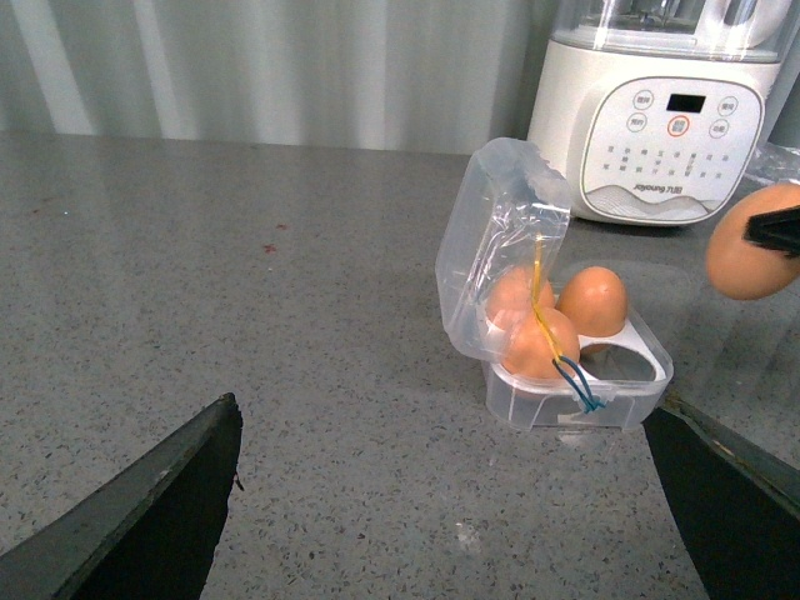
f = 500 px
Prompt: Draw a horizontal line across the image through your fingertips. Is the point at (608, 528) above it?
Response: no

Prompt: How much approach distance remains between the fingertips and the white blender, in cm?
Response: 38.6cm

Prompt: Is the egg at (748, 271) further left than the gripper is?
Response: no

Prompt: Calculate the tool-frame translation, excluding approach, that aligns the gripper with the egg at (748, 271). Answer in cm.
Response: 16.4cm right, 3.8cm down

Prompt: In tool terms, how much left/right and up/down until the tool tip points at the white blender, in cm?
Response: 21.1cm right, 2.1cm up

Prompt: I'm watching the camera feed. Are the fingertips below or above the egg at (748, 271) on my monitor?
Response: below

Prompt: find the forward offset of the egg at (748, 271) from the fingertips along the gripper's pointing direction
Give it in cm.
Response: 14.3cm

